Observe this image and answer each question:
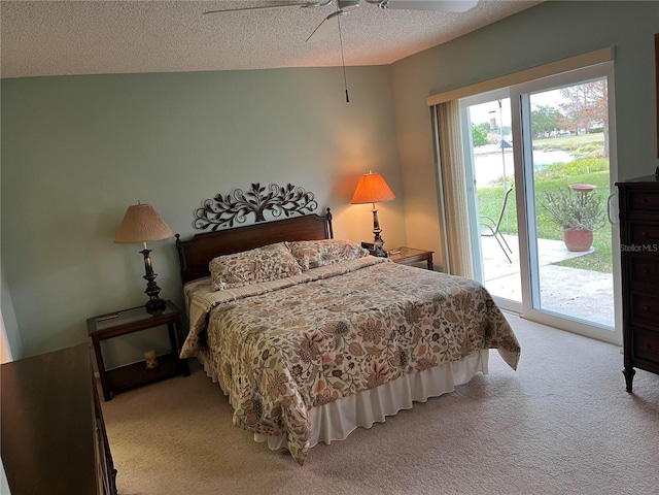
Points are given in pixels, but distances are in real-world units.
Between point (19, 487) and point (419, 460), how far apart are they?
1.86m

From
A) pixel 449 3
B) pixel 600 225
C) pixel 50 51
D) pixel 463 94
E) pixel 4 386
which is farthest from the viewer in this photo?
pixel 463 94

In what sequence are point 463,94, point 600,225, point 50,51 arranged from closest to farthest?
point 50,51 < point 600,225 < point 463,94

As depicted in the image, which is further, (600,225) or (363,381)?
(600,225)

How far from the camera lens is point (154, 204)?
402 centimetres

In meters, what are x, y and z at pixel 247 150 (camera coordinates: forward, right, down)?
(4.36, -0.74, -0.87)

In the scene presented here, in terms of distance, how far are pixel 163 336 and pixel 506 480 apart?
2.97 m

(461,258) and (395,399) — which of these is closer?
(395,399)

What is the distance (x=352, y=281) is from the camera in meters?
3.59

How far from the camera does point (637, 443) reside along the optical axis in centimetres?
238

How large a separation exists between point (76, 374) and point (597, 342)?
3387mm

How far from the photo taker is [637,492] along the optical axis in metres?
2.07

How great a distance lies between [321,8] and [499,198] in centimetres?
236

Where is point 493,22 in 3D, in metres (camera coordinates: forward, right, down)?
(3.78, 1.28, -1.75)

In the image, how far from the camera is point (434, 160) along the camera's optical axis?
470cm

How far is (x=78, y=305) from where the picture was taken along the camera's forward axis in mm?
3818

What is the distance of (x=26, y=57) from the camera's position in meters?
3.05

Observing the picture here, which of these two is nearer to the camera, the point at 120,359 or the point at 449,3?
the point at 449,3

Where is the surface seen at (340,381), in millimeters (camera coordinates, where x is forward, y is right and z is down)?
(2666, 59, 733)

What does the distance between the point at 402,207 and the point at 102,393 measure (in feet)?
10.8

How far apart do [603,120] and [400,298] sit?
1895 millimetres

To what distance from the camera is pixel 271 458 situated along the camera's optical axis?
2.64 metres

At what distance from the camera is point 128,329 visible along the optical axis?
353 centimetres
